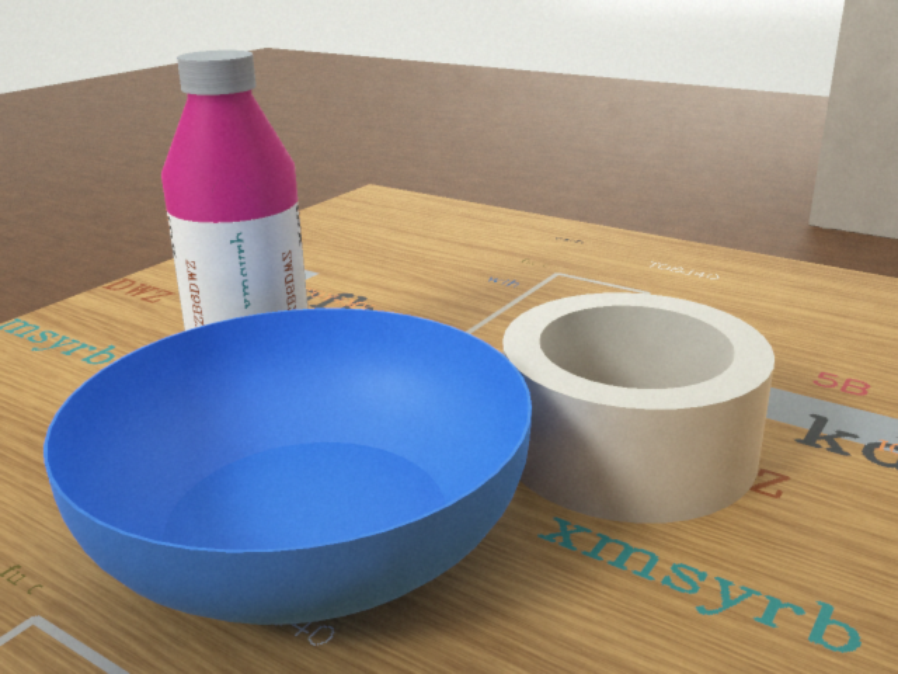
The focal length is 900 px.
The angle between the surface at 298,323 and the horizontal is 88°.
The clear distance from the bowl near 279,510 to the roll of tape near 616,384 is 0.005 m.
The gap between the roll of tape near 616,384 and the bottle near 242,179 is 0.096 m.
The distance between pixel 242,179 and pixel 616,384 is 0.186 m.
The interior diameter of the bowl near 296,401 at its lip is 0.158 m.
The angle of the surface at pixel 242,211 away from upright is 0°.
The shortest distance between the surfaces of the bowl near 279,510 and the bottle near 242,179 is 0.010 m.
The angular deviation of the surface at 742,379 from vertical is 90°.
